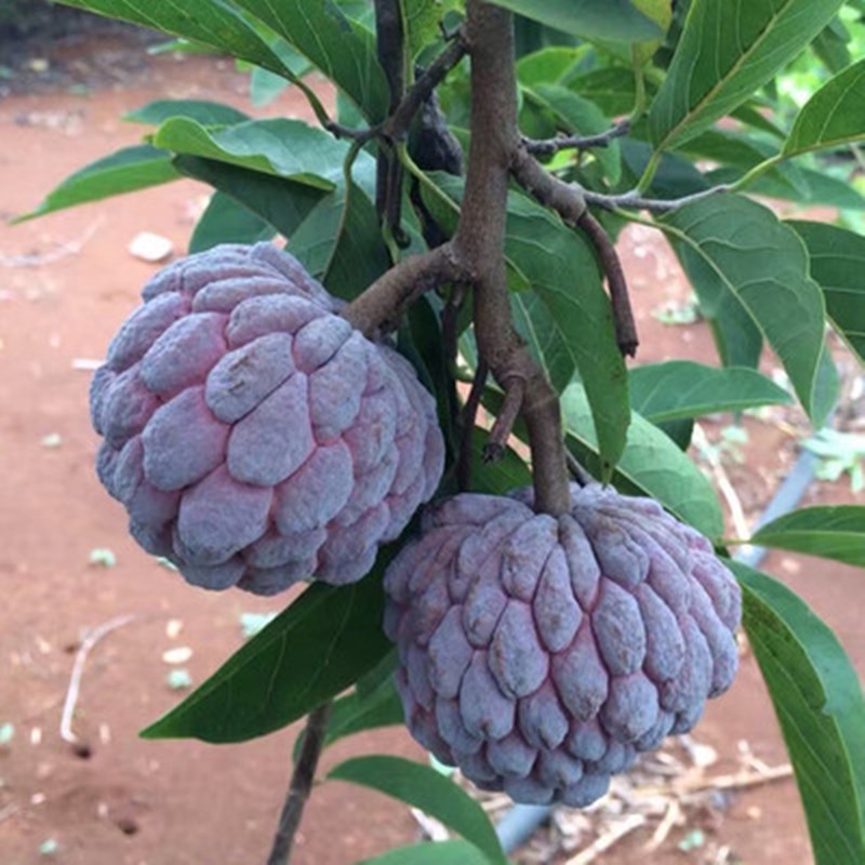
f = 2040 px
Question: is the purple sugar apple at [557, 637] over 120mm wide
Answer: Nope

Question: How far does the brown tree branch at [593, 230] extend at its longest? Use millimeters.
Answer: Approx. 50mm

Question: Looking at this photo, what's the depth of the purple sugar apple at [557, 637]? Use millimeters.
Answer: Approx. 429mm

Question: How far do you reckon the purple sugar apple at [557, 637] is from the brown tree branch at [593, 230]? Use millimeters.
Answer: Approx. 91mm

